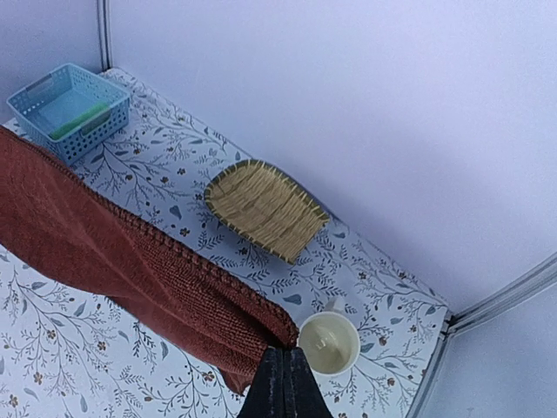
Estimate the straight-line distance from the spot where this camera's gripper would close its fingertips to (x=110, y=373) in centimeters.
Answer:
37.7

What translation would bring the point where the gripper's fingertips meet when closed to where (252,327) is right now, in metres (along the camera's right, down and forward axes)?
(-0.012, -0.005, 0.017)

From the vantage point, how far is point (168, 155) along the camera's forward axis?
1.923ft

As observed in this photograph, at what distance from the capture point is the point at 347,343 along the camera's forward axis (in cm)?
37.6

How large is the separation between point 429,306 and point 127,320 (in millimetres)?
535

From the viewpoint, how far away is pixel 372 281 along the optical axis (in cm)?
51.6

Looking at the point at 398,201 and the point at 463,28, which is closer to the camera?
the point at 463,28

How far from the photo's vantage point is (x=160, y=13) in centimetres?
53.6

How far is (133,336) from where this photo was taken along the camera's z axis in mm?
366

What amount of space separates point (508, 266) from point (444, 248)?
0.127 meters

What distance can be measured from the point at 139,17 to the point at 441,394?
1.050m

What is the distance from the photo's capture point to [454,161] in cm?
37.9

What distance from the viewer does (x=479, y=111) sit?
1.039 feet

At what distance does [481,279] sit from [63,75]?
42.41 inches

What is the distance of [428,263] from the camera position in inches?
20.08

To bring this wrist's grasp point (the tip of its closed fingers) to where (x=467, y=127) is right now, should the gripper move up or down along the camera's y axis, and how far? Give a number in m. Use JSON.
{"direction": "up", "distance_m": 0.161}

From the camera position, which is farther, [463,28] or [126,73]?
[126,73]

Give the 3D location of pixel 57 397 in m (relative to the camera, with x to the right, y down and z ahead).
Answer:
(-0.313, 0.268, 0.275)

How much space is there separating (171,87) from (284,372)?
28.73 inches

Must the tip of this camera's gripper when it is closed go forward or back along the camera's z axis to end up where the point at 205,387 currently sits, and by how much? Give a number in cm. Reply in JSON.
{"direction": "forward", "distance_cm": 25.8}

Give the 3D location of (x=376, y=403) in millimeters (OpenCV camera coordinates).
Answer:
(152, 309, 379)

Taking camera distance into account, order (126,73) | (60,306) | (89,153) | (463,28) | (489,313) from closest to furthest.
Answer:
(463,28)
(60,306)
(489,313)
(89,153)
(126,73)

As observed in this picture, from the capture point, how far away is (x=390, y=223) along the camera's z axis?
51.7cm

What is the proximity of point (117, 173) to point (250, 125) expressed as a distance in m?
0.288

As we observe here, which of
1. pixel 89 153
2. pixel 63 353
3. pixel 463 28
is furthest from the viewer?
pixel 89 153

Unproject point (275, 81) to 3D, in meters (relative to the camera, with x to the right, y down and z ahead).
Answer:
(-0.007, -0.220, 0.489)

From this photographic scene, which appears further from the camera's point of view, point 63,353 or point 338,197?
point 338,197
